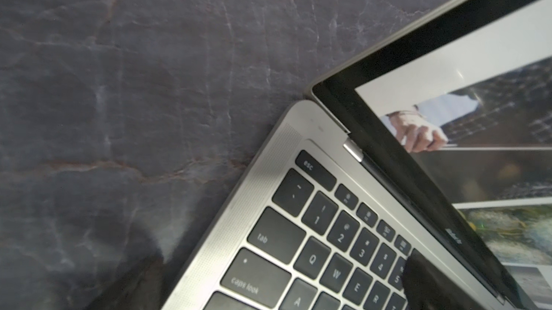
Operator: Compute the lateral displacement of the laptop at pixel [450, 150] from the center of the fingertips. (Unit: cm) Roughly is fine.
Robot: right by 8
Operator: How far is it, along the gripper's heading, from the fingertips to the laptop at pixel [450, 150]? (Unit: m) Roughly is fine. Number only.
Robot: 0.03
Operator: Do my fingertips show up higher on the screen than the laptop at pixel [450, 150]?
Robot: no
